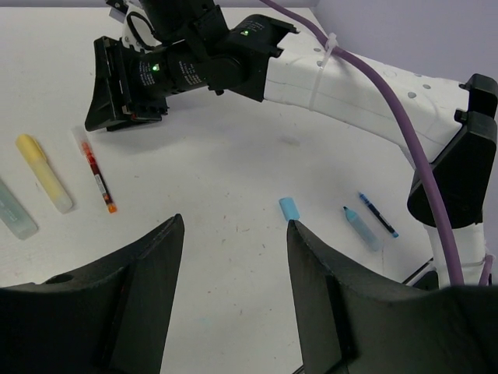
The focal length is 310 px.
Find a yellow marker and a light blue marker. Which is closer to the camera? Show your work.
Yellow marker: at (32, 152), depth: about 39.9 cm
Light blue marker: at (353, 218), depth: about 58.0 cm
Depths: 39.9 < 58.0
Answer: yellow marker
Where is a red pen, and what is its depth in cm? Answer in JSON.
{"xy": [80, 135], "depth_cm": 44.8}
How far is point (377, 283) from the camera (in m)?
0.08
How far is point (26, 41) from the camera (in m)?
0.47
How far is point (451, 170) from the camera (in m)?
0.26
